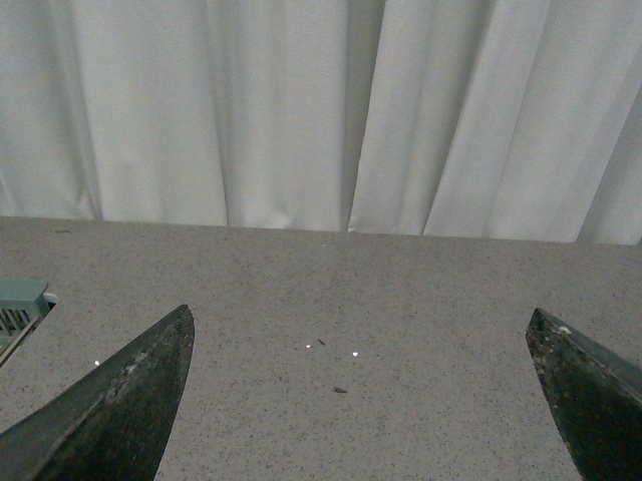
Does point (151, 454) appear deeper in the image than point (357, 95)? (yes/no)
No
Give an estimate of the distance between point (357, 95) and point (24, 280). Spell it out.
Forty-nine centimetres
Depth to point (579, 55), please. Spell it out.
Fifty-two centimetres
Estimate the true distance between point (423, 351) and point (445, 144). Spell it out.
Thirty-one centimetres
